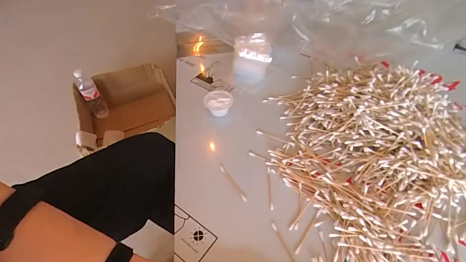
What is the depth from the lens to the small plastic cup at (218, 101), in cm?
51.1
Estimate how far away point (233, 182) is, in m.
0.41
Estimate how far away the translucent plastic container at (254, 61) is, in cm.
59.2
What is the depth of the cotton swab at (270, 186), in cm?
40.3
